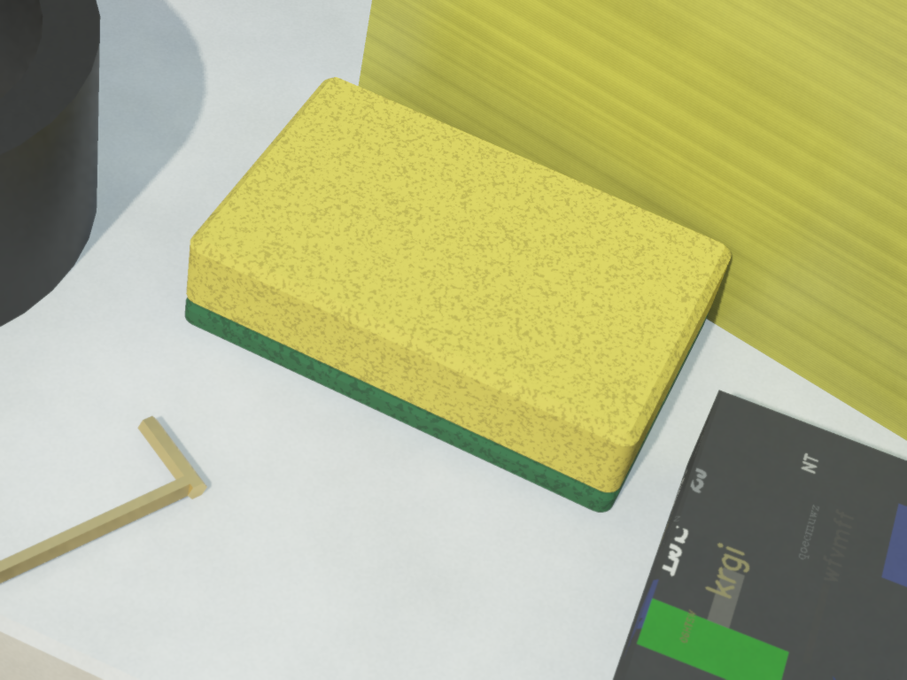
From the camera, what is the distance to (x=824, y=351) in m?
0.389

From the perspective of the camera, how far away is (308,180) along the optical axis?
377 millimetres

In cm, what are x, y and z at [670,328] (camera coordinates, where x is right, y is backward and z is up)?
(4.4, -36.5, 0.2)

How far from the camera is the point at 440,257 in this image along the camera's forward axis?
0.368 m

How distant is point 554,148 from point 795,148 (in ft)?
0.202

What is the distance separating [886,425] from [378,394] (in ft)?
0.371

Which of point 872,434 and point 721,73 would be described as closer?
point 721,73

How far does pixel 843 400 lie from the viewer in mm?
394

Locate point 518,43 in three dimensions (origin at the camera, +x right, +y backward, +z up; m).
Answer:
(0.014, -0.390, 0.065)

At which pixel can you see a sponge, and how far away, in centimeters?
(457, 289), 36.3 centimeters

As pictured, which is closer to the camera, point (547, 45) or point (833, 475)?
point (833, 475)

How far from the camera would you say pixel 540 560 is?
1.157 ft

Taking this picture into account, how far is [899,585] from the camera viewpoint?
33.0cm

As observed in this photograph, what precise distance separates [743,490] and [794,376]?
0.212 feet

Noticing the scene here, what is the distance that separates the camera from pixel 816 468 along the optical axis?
0.346 meters

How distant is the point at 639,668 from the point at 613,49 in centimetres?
13.5

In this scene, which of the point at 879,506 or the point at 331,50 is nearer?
the point at 879,506

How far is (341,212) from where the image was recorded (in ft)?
1.221
